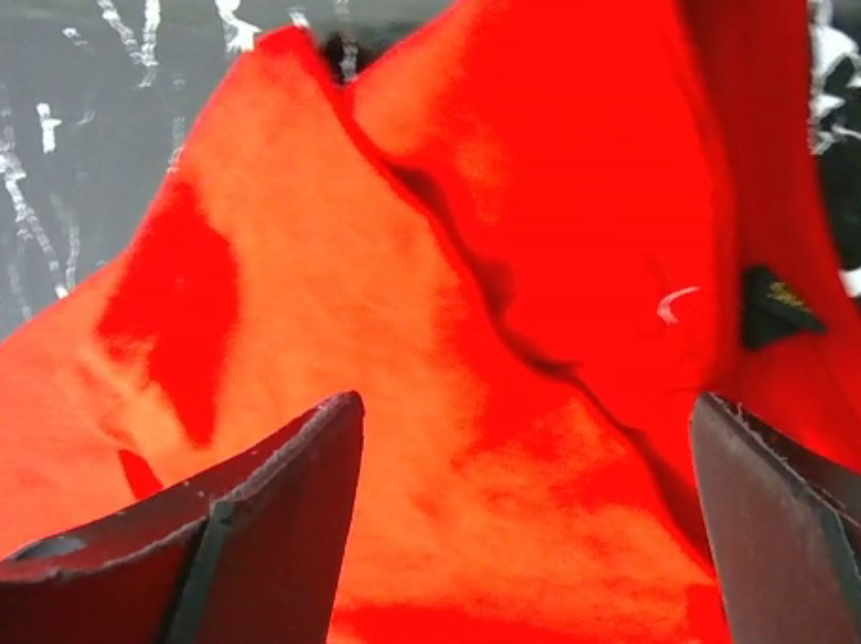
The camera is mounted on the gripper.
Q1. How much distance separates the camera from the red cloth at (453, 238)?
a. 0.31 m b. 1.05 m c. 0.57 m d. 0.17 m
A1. d

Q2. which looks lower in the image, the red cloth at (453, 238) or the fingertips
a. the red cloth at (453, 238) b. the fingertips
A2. b

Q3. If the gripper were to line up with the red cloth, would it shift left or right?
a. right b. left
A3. b

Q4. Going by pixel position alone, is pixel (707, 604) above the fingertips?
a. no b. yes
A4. a

